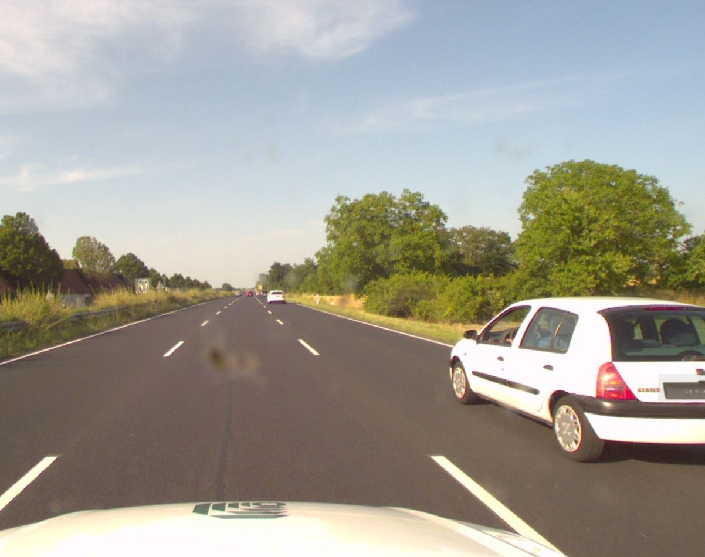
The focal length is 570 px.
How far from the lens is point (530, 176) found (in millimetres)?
48787

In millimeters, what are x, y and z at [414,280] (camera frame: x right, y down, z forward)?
(3400, 142, 35814)

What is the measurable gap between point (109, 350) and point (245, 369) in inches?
218

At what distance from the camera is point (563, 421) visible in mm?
5555

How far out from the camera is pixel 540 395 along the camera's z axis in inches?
230

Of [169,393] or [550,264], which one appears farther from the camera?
[550,264]

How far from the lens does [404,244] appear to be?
41.4m

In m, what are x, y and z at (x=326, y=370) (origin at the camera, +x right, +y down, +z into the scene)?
(-0.55, 1.65, 10.46)

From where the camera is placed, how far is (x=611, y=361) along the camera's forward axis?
16.4 feet

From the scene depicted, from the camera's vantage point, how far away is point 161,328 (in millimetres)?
21950

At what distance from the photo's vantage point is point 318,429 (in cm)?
608

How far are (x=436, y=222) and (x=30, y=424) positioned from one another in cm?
4169

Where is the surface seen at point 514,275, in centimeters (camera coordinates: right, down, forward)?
(820, -11, 3305)

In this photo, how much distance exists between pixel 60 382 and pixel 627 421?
798 cm

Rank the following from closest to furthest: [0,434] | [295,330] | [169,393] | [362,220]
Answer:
[0,434], [169,393], [295,330], [362,220]

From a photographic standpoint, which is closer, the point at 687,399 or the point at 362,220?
the point at 687,399

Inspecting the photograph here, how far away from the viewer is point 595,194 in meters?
35.1

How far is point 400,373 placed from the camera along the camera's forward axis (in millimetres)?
10310

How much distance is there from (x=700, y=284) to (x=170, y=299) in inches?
1532

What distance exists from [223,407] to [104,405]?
5.36 ft

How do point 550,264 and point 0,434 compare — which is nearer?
point 0,434

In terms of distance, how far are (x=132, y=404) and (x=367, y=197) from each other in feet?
126

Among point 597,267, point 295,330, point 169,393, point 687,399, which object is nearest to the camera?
point 687,399
